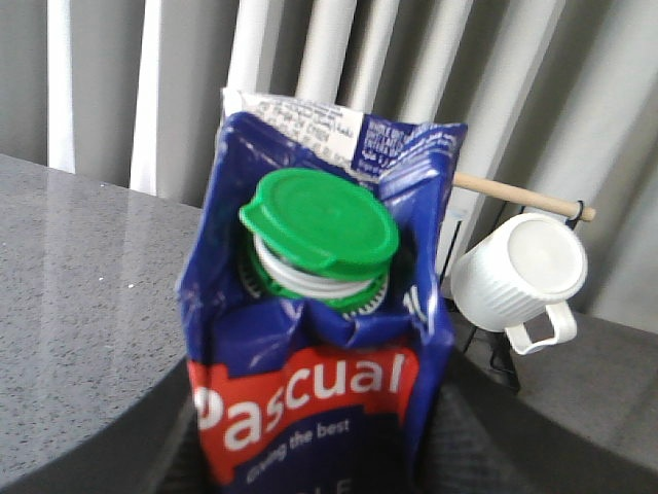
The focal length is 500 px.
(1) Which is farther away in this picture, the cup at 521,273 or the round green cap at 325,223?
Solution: cup
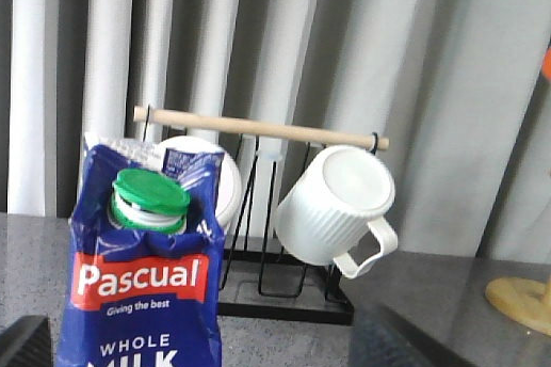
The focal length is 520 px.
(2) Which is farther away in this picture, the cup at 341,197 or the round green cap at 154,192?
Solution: cup
